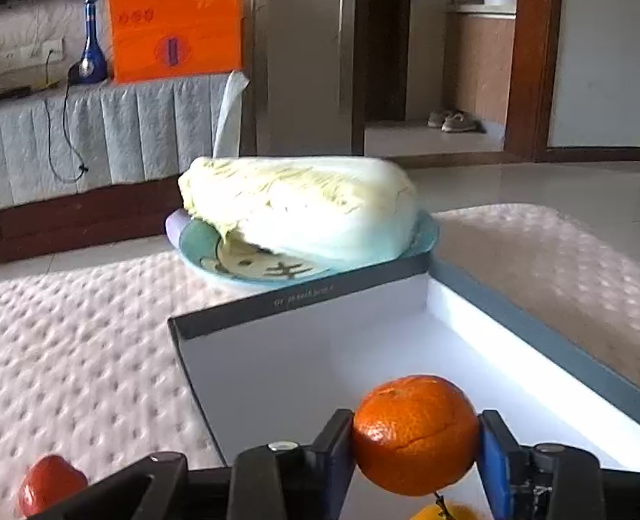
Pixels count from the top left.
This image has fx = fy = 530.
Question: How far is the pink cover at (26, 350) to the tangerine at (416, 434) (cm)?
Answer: 32.1 centimeters

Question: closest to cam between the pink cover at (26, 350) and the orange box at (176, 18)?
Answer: The pink cover

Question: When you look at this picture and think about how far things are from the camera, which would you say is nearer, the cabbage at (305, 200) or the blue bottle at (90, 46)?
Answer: The cabbage

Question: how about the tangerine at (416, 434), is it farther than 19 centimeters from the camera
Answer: No

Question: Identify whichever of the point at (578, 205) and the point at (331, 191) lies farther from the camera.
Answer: The point at (578, 205)

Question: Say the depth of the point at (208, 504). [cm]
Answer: 9.2 centimeters

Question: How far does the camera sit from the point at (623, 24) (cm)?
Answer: 231.3 centimeters

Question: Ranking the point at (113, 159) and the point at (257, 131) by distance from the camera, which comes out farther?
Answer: The point at (257, 131)

